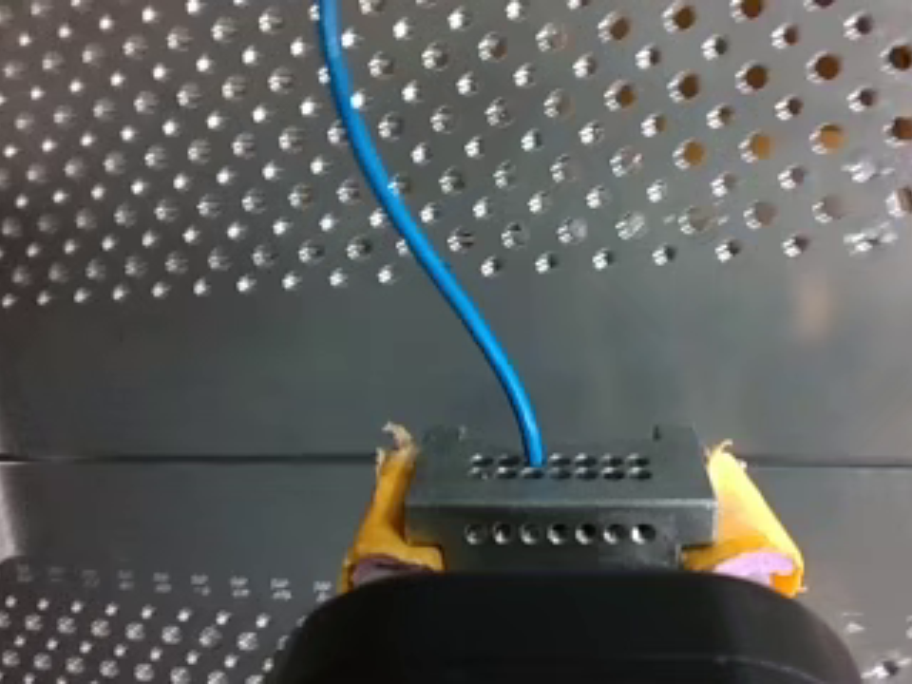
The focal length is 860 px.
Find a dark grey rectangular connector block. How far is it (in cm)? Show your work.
Position in the image: (605, 508)
Endpoints: (408, 498), (713, 498)
Size in pixels = 713 − 408 = 305 px
True size ≈ 3.9 cm
Distance = focal length × true size ÷ size in pixels = 860 × 3.9 ÷ 305 = 11.0 cm
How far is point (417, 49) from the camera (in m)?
0.283
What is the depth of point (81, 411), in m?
0.363
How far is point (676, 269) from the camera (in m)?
0.272
